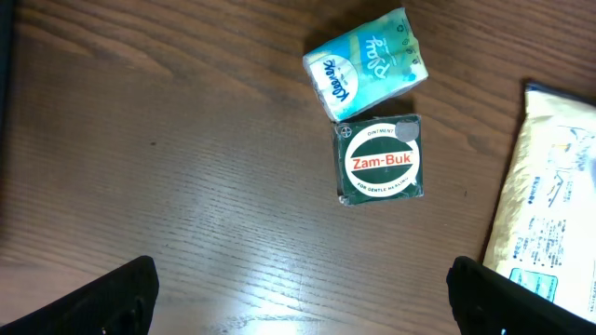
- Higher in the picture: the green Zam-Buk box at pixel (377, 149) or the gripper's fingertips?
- The green Zam-Buk box at pixel (377, 149).
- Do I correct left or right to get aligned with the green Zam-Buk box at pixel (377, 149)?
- Right.
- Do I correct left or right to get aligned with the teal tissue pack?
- Right.
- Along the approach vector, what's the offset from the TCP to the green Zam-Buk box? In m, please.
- 0.136 metres.
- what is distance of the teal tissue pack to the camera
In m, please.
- 0.202 metres.
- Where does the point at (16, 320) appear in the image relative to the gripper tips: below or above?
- Below.
